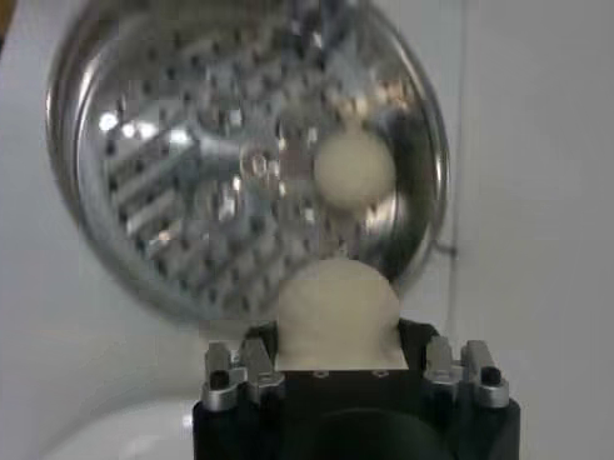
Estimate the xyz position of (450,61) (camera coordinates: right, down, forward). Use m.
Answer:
(0.237, -0.276, 0.669)

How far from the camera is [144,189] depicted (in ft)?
1.074

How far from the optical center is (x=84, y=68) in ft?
0.948

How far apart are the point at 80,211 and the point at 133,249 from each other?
4.5 centimetres

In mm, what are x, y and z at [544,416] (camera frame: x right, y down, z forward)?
(260, 205, 434)

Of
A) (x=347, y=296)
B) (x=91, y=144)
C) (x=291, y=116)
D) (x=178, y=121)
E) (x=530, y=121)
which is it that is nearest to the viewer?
(x=347, y=296)

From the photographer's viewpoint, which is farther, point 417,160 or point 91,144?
point 417,160

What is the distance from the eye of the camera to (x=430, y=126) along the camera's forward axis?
36.2 centimetres

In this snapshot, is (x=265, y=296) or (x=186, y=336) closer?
(x=265, y=296)

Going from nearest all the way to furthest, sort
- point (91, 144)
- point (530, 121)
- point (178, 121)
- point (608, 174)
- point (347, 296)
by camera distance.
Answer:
point (347, 296), point (91, 144), point (178, 121), point (608, 174), point (530, 121)

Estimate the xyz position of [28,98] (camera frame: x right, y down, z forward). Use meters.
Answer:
(-0.295, -0.139, 0.446)

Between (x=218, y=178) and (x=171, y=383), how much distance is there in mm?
241

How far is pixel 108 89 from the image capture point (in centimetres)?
32.8

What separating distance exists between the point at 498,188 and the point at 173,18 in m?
0.453

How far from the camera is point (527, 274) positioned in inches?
19.36

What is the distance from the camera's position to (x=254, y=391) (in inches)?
5.82

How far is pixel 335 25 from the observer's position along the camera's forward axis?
37.0 cm

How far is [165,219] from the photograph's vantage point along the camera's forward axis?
330 millimetres

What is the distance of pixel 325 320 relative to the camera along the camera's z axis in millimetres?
217

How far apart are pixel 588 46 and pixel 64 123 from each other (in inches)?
21.68

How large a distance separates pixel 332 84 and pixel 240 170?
12.5 centimetres

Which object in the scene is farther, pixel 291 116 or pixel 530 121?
pixel 530 121

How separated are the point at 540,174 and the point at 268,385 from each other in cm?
48.8
